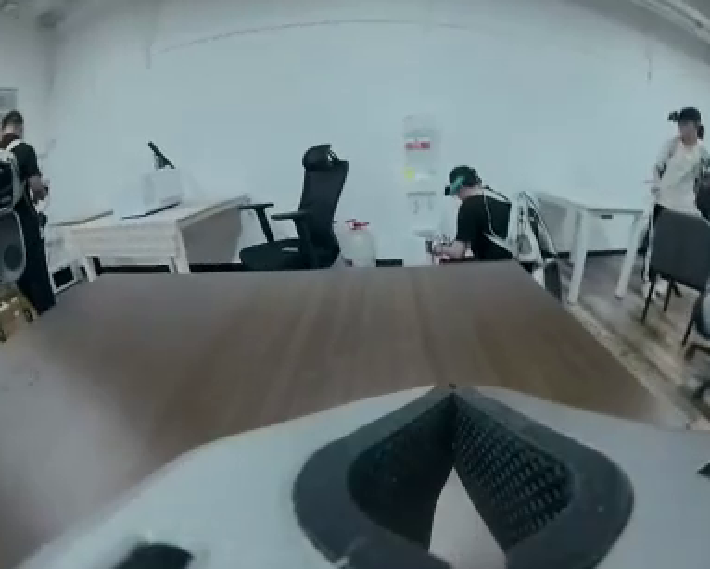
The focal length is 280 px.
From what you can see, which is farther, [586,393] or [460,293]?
[460,293]

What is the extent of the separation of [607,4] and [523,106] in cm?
163.1

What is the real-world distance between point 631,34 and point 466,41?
6.320 ft

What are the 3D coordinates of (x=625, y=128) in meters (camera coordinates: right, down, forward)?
(2.556, -1.525, 1.626)

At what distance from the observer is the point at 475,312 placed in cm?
46.4

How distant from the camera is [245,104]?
2129 millimetres

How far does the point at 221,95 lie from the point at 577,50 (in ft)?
10.58

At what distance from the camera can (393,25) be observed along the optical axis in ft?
5.61

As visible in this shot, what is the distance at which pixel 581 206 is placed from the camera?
4.380 ft

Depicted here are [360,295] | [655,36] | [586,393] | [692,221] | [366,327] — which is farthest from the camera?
[655,36]

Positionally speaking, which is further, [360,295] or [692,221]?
[692,221]

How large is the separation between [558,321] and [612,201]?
2008mm

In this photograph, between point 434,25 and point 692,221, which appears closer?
point 692,221

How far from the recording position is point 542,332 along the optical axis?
38.1 cm

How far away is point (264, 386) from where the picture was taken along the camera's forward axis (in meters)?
0.38

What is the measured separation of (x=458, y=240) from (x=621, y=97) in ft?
7.97

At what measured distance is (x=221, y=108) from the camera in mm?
2165

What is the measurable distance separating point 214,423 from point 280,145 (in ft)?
7.67

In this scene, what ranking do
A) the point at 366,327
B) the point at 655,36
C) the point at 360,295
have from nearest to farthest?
the point at 366,327 < the point at 360,295 < the point at 655,36

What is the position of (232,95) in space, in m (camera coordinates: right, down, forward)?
(-1.129, -1.516, 2.111)

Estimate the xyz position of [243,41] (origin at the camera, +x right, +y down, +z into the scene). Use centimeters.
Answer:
(-109.0, -194.3, 191.9)

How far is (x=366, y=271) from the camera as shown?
66.6cm

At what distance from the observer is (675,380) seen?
0.86 m
